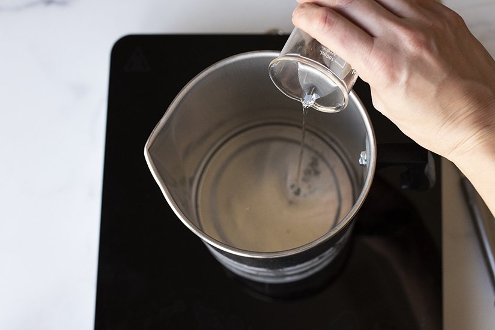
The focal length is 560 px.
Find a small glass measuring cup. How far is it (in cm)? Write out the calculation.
Pixel: (312, 74)
Edges: (281, 51), (348, 99)
Size in pixels = sqrt((348 - 281)**2 + (99 - 51)**2) = 82 px
Actual size ~ 5.1 cm
Distance = focal length * actual size / size in pixels = 560 * 5.1 / 82 = 34.8 cm
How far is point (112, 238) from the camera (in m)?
0.417
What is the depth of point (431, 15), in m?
0.328
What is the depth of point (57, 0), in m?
0.488
